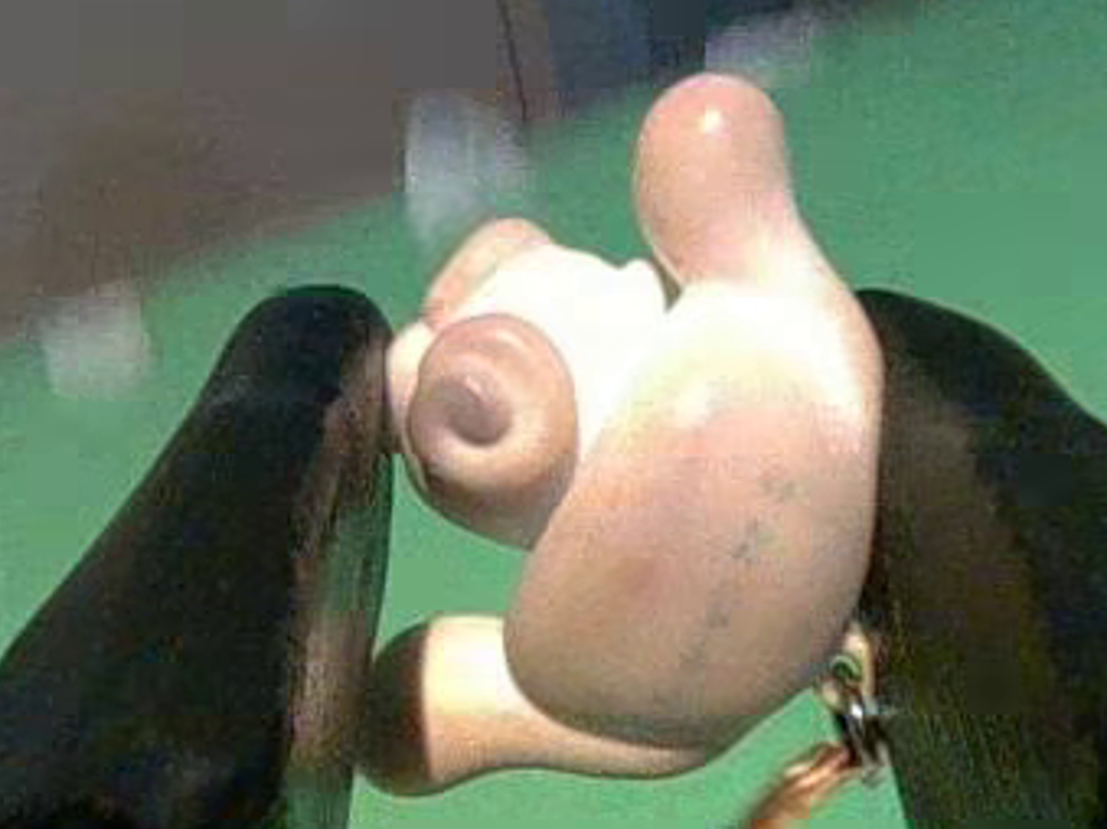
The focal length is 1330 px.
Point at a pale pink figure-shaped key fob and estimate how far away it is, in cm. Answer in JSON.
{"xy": [674, 455], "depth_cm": 7.7}
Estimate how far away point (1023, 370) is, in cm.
7.7
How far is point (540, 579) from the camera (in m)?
0.082
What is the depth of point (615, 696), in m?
0.080
